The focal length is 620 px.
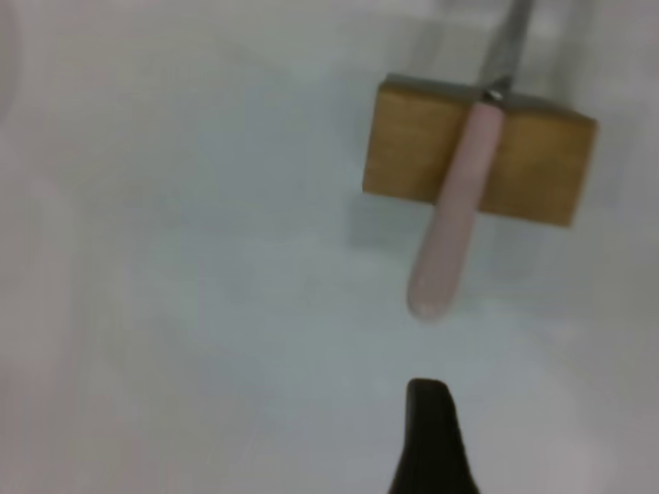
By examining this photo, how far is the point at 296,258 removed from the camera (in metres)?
0.236

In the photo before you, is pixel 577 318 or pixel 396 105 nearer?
pixel 396 105

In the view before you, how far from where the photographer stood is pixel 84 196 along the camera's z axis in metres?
0.241

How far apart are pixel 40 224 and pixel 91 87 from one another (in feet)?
0.192

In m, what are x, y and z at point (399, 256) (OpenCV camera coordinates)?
(0.028, 0.002, 0.229)

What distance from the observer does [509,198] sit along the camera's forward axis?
19.5cm

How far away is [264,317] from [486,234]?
3.54 inches

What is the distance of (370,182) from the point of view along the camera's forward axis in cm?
20.1

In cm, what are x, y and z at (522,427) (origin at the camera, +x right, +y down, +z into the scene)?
(7.6, 6.7, 24.2)

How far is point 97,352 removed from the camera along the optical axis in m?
0.261

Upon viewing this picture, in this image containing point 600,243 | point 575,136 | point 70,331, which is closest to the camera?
point 575,136

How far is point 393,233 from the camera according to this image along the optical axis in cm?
22.7

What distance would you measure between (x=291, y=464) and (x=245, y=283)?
8.1cm

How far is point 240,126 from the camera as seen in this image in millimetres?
224

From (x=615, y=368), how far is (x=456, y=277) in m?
0.086

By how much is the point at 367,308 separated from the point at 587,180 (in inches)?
3.50

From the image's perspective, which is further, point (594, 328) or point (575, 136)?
point (594, 328)

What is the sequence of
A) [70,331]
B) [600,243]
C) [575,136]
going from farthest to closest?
[70,331]
[600,243]
[575,136]

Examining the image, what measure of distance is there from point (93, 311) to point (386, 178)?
13.5cm

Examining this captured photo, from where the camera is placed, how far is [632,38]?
0.198 metres

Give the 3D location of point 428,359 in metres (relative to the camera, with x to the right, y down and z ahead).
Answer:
(0.040, 0.041, 0.239)

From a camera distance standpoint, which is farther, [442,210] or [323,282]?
[323,282]

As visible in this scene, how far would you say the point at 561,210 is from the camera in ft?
0.633
